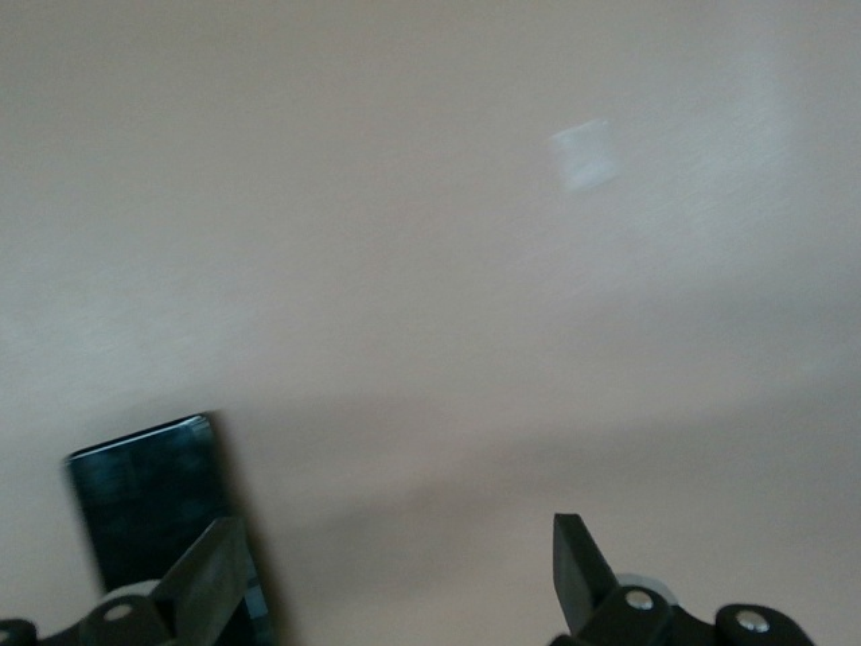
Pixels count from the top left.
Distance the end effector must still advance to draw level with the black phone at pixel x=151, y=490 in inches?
3.2in
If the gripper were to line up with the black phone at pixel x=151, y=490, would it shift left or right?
left
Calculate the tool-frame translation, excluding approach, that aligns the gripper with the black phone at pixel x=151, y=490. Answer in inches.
left: 4.9in; down: 0.9in
